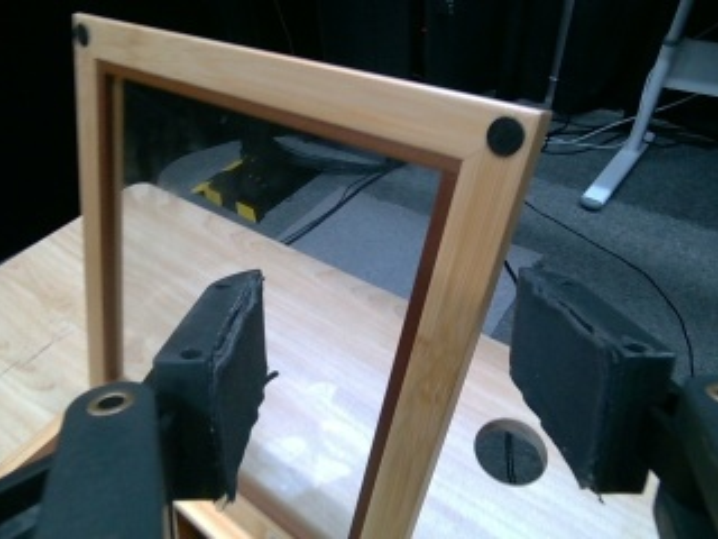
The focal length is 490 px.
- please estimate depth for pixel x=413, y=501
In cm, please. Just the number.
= 18.5
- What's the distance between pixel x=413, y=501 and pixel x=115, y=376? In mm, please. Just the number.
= 212
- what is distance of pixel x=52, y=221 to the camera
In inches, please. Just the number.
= 50.9
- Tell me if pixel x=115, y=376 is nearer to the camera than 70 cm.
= Yes.
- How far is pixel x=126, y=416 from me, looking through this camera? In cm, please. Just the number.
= 6.2
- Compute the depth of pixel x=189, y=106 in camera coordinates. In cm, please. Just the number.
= 20.9
